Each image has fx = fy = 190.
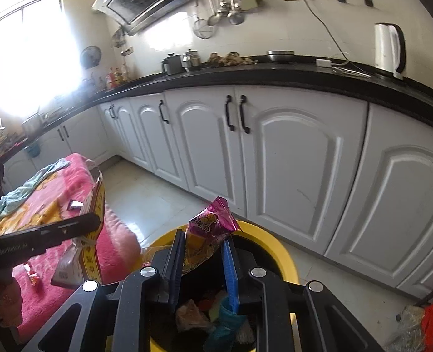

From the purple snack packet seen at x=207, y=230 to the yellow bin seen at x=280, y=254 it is 21.3 centimetres.
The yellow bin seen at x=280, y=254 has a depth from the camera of 27.1 centimetres.
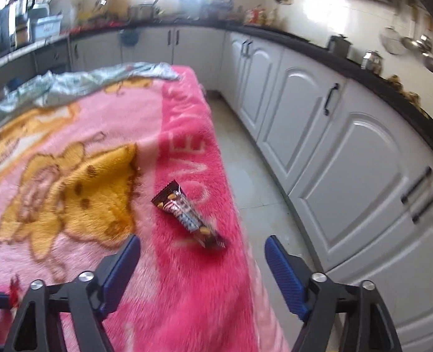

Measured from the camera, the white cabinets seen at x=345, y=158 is 51.9 centimetres away.
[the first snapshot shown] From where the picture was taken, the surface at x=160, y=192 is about 131.1 centimetres away.
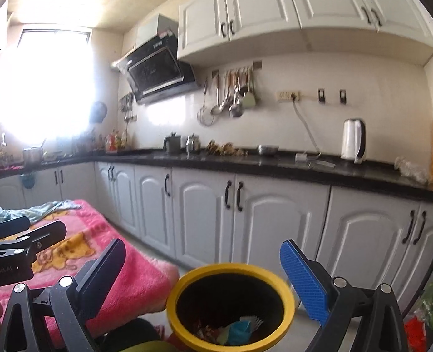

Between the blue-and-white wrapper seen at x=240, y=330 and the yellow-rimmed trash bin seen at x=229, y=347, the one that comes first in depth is the yellow-rimmed trash bin.
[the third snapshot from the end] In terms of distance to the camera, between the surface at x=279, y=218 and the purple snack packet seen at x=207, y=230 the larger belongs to the surface at x=279, y=218.
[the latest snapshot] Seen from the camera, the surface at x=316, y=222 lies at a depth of 62.5 centimetres.
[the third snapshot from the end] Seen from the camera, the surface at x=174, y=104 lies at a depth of 79.0 centimetres.
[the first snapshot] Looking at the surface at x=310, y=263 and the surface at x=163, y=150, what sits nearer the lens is the surface at x=310, y=263.
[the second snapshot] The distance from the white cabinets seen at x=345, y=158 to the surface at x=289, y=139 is 32.1 centimetres.
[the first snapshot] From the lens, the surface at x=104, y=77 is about 185.3 centimetres away.
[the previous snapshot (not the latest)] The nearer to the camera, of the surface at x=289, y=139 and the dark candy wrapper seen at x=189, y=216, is the dark candy wrapper seen at x=189, y=216.
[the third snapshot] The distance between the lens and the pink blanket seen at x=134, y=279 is 31.3 centimetres.
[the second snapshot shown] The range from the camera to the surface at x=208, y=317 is 11.2 centimetres.
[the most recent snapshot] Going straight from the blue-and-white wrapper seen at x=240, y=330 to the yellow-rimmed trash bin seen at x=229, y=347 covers 17.4 centimetres.
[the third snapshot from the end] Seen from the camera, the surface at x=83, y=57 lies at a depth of 156.5 centimetres.
